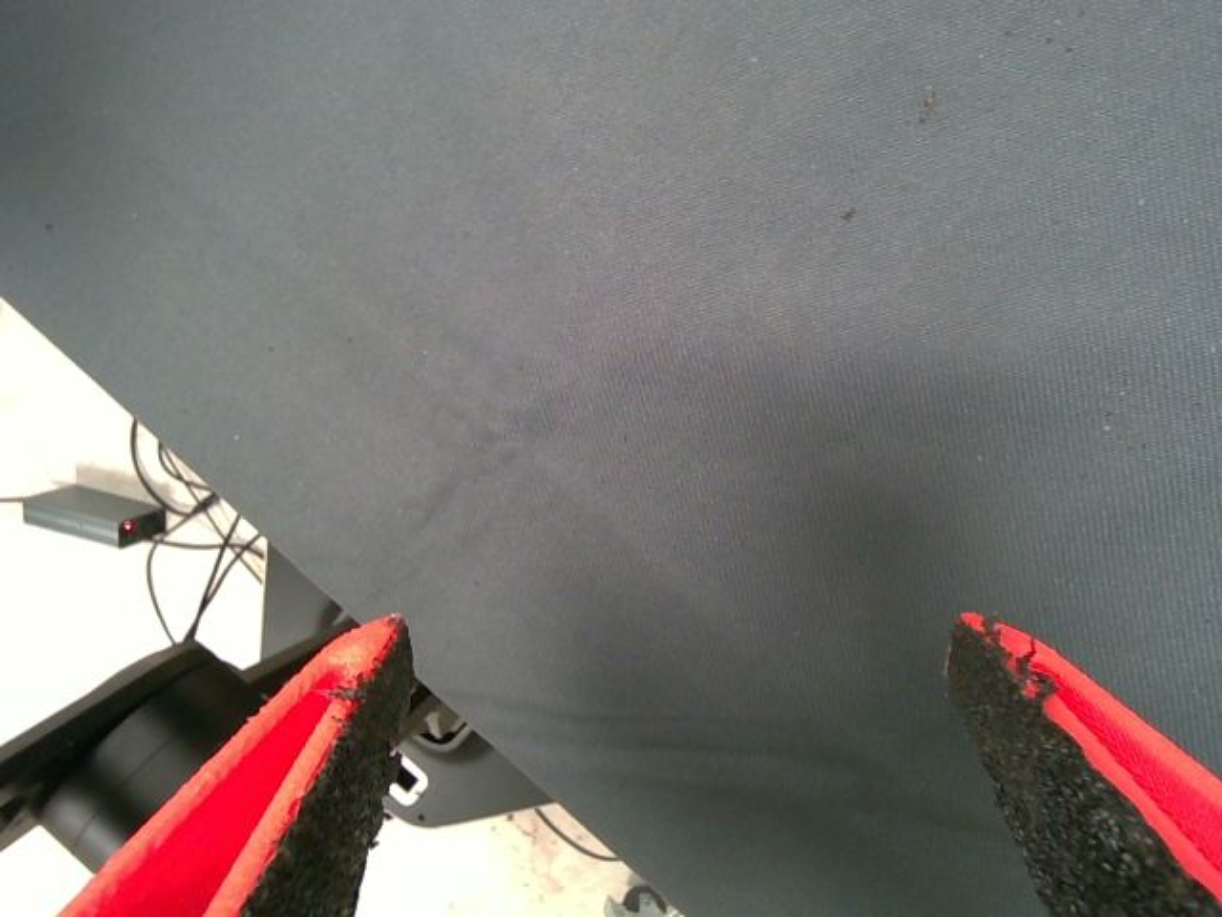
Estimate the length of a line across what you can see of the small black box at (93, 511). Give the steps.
Actual size: about 11.5 cm
Edges: (86, 539), (99, 489)
Apparent size = sqrt((99 - 86)^2 + (539 - 489)^2) = 52 px
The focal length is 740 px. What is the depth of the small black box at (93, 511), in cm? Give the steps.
Distance = focal length * actual size / apparent size = 740 * 11.5 / 52 = 163.7 cm
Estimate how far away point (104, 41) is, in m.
0.183
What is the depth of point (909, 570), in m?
0.158
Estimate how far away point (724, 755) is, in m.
0.177
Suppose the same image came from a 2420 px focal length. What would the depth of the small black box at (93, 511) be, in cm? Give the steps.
Distance = focal length * actual size / apparent size = 2420 * 11.5 / 52 = 535.2 cm
